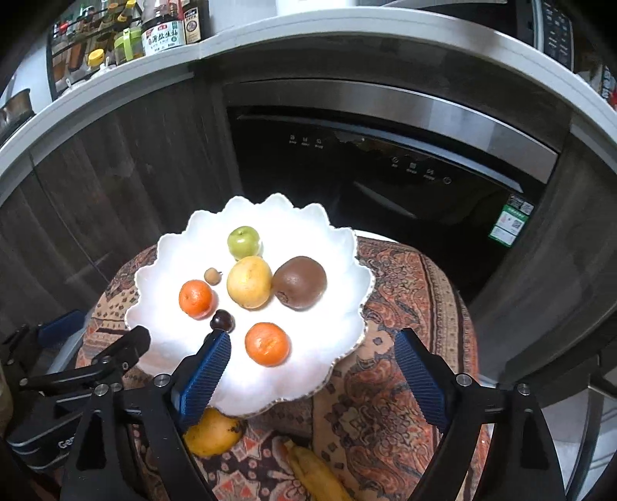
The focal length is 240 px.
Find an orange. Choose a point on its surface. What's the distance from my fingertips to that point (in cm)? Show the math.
Where the fingertips would meet: at (313, 330), depth ≈ 12.9 cm
Orange: at (266, 341), depth ≈ 22.7 cm
Forward = object depth − fingertip depth = 22.7 − 12.9 = 9.8 cm
Right of the fingertips ≈ -4.6 cm
Down from the fingertips ≈ 4.0 cm
Total distance = √(forward² + right² + down²) = √(9.8² + (-4.6)² + 4.0²) = 11.5 cm
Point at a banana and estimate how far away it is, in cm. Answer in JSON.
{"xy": [309, 468], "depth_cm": 15.5}
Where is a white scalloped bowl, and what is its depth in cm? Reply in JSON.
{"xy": [324, 333], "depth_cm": 25.2}
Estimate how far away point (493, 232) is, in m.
0.292
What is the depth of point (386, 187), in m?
0.365
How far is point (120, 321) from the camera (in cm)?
27.3
